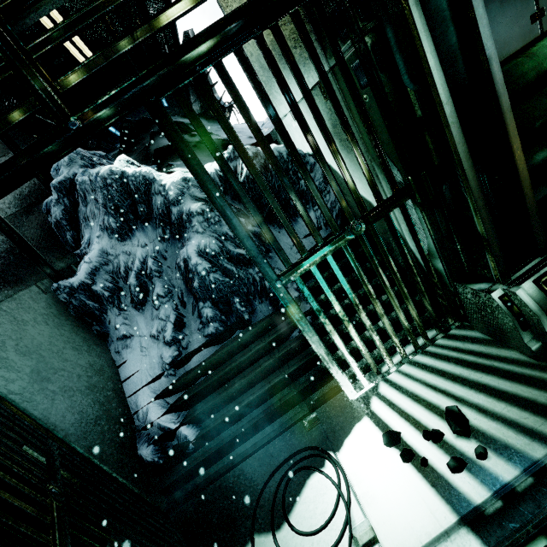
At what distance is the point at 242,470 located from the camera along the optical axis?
9.05 feet

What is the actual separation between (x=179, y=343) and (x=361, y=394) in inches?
85.3

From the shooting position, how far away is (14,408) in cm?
217

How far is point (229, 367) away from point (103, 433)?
1373 millimetres

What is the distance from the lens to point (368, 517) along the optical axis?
190 cm

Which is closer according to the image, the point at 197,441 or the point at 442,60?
the point at 442,60

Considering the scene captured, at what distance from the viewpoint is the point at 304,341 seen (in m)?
3.13

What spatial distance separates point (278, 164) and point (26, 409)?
2814mm

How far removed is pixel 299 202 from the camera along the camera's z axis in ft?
6.63

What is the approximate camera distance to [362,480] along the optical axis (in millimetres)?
2104

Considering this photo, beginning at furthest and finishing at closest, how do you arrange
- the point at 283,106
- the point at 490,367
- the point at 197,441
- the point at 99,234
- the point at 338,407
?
the point at 99,234, the point at 283,106, the point at 197,441, the point at 338,407, the point at 490,367

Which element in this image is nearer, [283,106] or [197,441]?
[197,441]

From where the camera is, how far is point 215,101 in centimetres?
173

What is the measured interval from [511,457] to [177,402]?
9.94 ft

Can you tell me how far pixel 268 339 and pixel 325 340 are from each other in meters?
0.65

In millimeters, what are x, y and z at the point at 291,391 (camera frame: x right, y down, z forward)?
(200, 1280, 2979)

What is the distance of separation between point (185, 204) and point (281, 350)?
204 cm

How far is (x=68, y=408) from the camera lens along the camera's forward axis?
258 centimetres

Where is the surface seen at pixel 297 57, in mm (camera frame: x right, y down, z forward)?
(214, -1966, 2492)

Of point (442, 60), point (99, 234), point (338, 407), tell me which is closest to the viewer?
point (442, 60)

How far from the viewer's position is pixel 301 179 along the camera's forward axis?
3469 millimetres

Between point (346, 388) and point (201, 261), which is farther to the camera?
point (201, 261)

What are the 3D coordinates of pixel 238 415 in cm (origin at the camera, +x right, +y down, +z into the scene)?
(-38, 157, 303)
